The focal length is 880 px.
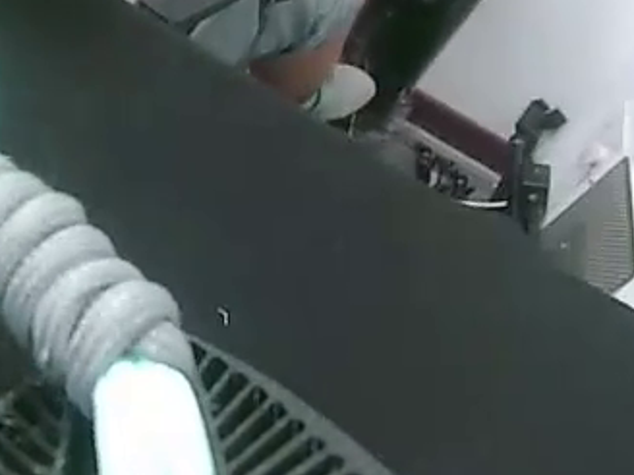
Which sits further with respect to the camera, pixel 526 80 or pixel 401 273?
pixel 526 80

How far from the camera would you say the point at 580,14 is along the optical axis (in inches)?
83.22

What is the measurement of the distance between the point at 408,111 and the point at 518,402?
6.348ft

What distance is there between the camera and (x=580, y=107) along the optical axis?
2215 millimetres

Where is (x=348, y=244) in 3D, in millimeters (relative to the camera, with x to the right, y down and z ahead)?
(16, 3, 456)

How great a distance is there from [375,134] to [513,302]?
5.649 ft

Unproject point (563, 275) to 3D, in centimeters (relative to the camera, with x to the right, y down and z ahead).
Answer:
(13.9, 2.1, 51.9)

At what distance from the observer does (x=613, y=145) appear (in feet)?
6.176

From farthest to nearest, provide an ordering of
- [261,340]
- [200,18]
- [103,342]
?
[200,18] > [261,340] > [103,342]

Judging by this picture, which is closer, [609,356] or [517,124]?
[609,356]

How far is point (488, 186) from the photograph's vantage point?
2.229 metres

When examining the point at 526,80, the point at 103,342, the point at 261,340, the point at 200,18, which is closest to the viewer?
the point at 103,342

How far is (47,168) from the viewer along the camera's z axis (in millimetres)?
396

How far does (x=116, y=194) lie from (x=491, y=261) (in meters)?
0.214

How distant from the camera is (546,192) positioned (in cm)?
202.0

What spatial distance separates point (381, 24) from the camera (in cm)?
230.7

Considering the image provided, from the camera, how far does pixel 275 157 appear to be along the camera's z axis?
0.474 m

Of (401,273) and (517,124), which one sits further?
(517,124)

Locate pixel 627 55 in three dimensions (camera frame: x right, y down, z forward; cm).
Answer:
(70.0, -41.6, 210.0)

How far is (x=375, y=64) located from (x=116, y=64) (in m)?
1.960

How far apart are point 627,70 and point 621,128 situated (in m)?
0.207

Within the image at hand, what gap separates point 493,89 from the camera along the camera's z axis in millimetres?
2311

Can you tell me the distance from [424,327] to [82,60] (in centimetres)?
22.5
